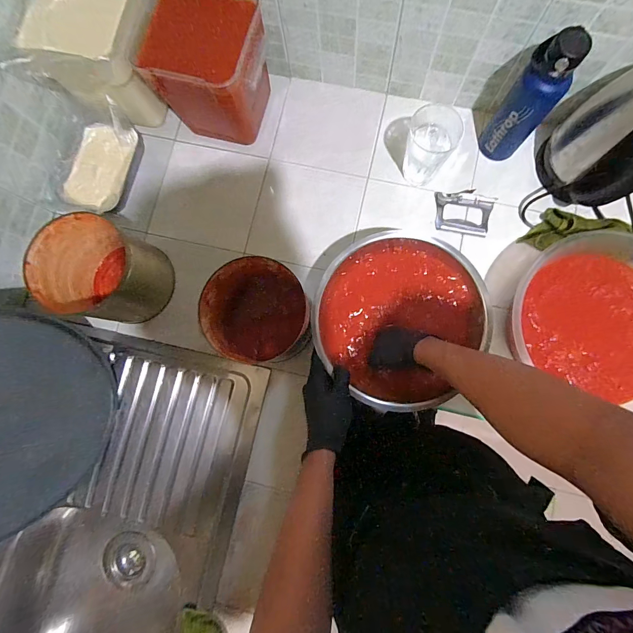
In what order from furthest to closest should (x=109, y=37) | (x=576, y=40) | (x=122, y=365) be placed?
1. (x=122, y=365)
2. (x=109, y=37)
3. (x=576, y=40)

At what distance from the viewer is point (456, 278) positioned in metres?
0.561

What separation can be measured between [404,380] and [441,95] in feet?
1.834

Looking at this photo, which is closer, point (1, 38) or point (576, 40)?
point (576, 40)

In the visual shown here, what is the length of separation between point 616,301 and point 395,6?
58.5cm

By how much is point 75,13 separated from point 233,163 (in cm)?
30.7

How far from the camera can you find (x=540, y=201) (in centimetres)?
63.6

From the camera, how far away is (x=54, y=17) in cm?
54.2

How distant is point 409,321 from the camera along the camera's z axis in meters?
0.582

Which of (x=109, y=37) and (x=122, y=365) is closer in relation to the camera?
(x=109, y=37)

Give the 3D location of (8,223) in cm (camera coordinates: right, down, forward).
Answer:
(-52.2, -15.9, 60.5)

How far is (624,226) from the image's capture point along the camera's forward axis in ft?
1.871

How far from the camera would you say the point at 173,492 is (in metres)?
0.631

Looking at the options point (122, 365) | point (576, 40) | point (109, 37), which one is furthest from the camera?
point (122, 365)

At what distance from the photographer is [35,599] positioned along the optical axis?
0.709 m

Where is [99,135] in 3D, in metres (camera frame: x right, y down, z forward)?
(-0.423, -0.355, 0.680)

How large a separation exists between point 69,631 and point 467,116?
131.2 centimetres

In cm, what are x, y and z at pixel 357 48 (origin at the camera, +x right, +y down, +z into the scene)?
(7.6, -47.6, 58.9)

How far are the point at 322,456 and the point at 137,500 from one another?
15.51 inches

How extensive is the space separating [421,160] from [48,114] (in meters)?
0.671

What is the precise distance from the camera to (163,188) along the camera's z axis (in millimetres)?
676

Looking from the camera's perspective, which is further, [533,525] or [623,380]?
[623,380]

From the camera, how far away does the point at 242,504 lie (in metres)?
0.616
